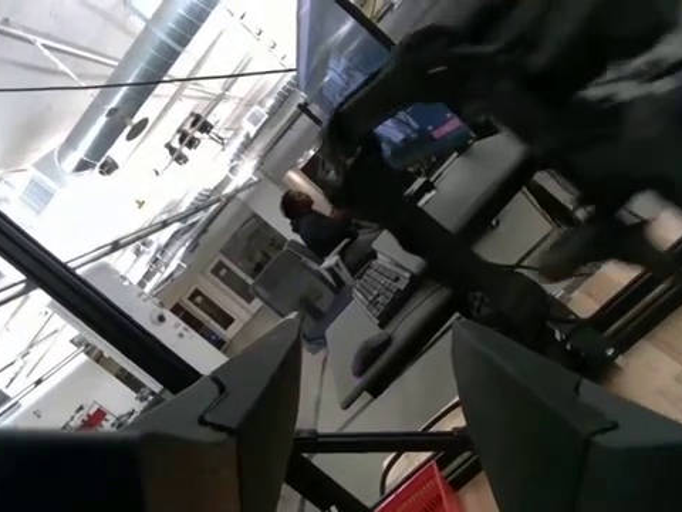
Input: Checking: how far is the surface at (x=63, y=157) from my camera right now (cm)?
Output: Roughly 338 centimeters.
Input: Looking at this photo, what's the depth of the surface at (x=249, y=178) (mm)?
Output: Roughly 4777 millimeters.
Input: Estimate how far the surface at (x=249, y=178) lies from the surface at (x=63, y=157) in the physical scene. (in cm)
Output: Roughly 179 centimeters.
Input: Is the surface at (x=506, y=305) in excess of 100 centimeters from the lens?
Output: No.
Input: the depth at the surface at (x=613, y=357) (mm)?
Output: Roughly 565 millimeters.
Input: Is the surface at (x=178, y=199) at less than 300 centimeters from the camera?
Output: No.
